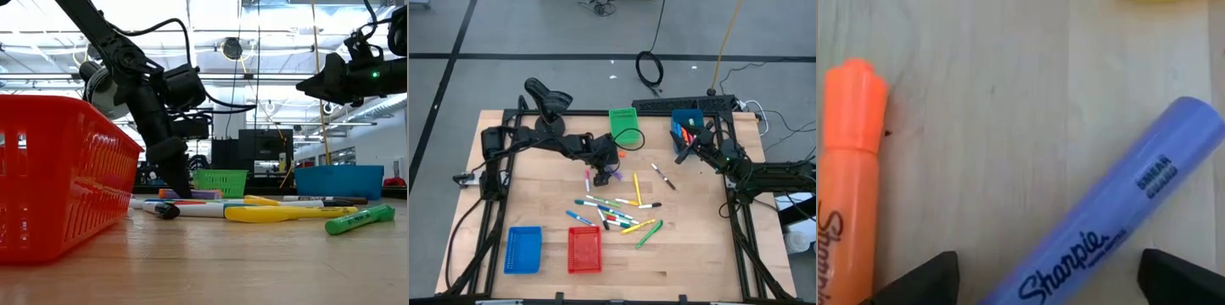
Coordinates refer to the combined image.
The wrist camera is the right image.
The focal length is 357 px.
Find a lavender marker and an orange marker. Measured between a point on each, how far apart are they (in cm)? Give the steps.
Lavender marker: at (1102, 237), depth ≈ 9.0 cm
Orange marker: at (842, 188), depth ≈ 9.4 cm
Difference across the image ≈ 6.9 cm
Depth difference = 9.4 - 9.0 = 0.4 cm
Total distance = sqrt(difference across the image^2 + depth difference^2) = sqrt(6.9^2 + 0.4^2) = 6.9 cm
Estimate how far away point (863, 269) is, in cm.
9.5
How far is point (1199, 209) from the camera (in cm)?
10.2
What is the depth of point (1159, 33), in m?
0.105
